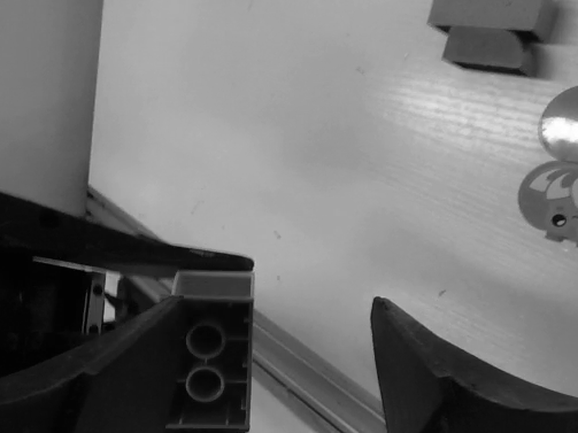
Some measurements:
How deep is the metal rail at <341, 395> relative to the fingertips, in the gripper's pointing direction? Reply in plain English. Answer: 76 mm.
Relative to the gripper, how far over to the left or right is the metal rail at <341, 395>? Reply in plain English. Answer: Something like 46 mm right.
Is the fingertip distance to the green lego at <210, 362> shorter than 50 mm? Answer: yes
